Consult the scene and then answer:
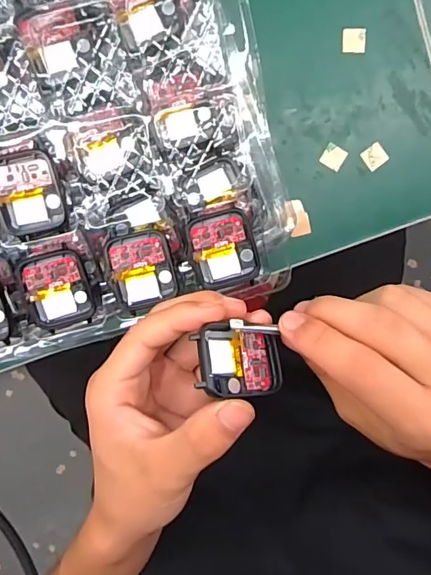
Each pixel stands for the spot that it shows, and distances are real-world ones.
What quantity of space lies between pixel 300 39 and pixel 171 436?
10.76 inches

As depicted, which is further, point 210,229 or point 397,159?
point 397,159

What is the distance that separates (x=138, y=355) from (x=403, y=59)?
0.269 metres

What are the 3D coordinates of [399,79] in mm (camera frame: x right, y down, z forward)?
(128, -145, 316)

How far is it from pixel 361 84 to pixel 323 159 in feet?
0.181

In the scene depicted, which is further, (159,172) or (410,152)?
(410,152)

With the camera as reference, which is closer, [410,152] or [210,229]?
[210,229]

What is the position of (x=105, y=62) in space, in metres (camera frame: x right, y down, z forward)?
(-0.059, -0.120, 0.241)

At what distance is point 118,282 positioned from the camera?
0.262 metres

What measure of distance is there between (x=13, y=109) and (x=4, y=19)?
0.147 ft

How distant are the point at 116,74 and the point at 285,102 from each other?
0.127 meters

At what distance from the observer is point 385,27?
1.015ft

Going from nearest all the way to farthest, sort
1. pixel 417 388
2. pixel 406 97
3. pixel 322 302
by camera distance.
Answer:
pixel 417 388 → pixel 322 302 → pixel 406 97

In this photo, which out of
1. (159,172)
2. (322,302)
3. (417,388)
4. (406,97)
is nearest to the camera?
(417,388)

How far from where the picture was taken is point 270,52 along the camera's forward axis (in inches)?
12.36

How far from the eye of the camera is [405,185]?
0.329 m

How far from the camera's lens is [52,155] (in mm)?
248

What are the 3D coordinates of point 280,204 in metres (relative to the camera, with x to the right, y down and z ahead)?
(0.039, -0.050, 0.271)

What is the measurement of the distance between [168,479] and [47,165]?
17.7 centimetres

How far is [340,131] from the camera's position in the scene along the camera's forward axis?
0.322m

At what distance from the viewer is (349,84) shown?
1.034ft

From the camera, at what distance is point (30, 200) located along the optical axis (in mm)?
253

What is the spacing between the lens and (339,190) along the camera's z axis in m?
0.329
